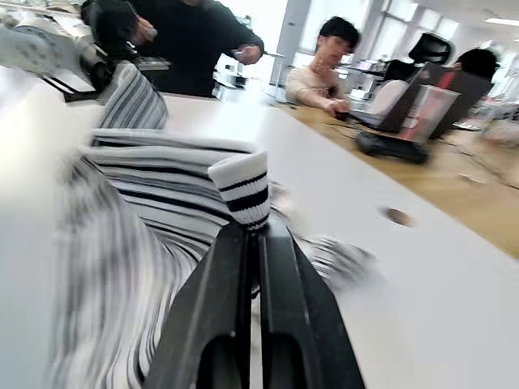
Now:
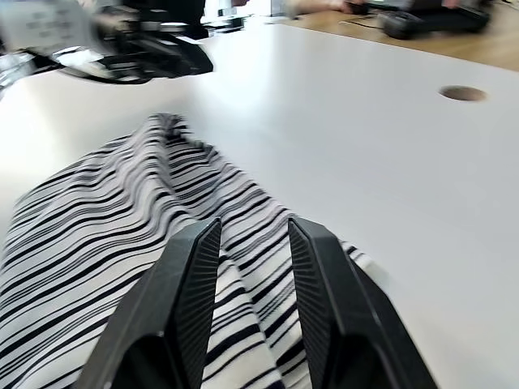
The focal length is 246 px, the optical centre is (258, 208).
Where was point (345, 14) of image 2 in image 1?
[329, 117]
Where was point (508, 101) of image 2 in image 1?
[428, 232]
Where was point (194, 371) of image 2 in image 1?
on the gripper
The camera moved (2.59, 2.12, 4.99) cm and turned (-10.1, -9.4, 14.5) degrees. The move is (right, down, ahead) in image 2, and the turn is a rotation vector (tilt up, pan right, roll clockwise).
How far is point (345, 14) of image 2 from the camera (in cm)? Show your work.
Same point in image 1: (329, 117)
Lens distortion: small
With the camera's turn undone = (329, 117) rotated by (10.1, 9.4, -14.5) degrees = (349, 33)
Parallax in y = 33 − 14 = 19 px
Pixels from centre = 33 − 208 = -175 px
Depth = (focal length × move down − pixels from centre × move ahead) / parallax = (246 × 2.12 − (-175) × 4.99) / 19 = (521.52 − (-873.25)) / 19 = 1394.77 / 19 = 73.4 cm
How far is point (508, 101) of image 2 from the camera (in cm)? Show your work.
Same point in image 1: (428, 232)
Lens distortion: too large to triangulate
Estimated depth ≈ 26.0 cm
